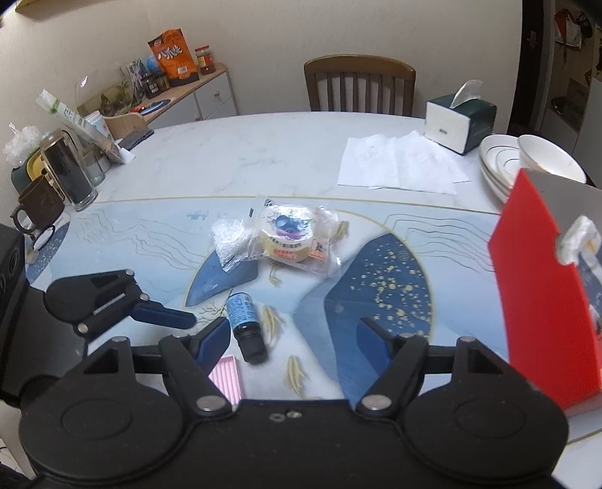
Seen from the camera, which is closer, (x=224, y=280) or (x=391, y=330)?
(x=391, y=330)

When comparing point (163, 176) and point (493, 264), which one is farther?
point (163, 176)

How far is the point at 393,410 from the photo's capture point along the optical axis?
2.08 inches

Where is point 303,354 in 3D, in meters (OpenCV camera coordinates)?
(0.007, 0.082, 0.226)

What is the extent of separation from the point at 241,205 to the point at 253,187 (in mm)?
40

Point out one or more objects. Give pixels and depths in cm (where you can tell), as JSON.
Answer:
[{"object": "mug", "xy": [37, 207]}, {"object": "pink ridged tray", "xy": [226, 376], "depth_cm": 21.8}, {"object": "blue label", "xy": [240, 308], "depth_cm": 23.6}, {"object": "tissue box", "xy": [461, 120], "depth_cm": 34.8}, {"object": "red box", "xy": [542, 301]}, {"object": "bowl", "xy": [527, 161]}]

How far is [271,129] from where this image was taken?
0.514 meters

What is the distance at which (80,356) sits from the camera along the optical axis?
0.427ft

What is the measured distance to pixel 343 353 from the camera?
0.221 meters

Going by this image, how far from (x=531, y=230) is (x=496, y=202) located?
168mm

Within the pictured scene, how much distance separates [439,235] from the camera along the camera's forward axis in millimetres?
289

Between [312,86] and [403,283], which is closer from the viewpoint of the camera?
[403,283]

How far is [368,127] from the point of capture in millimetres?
473

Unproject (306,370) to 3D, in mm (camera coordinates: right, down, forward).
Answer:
(10, 93, 216)

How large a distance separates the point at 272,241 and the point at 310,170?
7.05 inches

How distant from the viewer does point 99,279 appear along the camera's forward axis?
0.183m

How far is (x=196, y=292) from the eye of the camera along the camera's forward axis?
0.282m

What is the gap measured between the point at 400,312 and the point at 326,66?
1062mm
